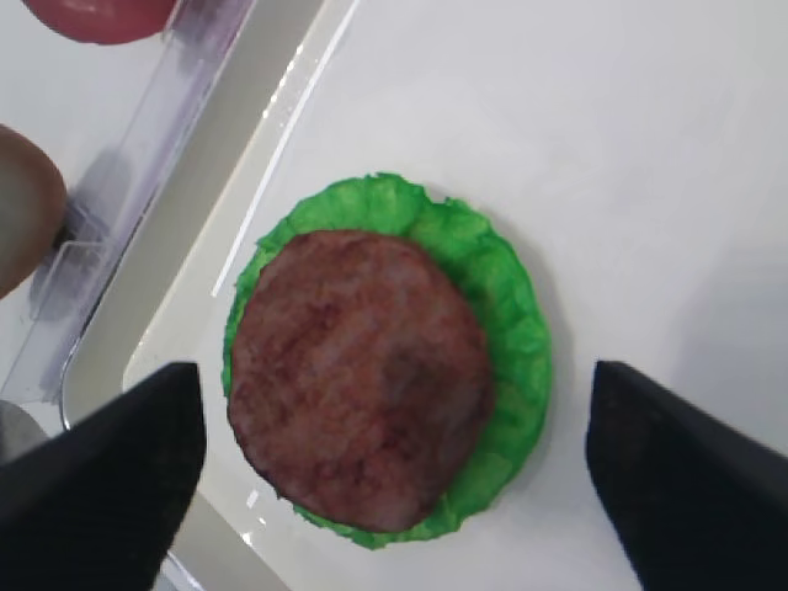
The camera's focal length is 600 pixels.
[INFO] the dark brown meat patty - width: 8.4 centimetres.
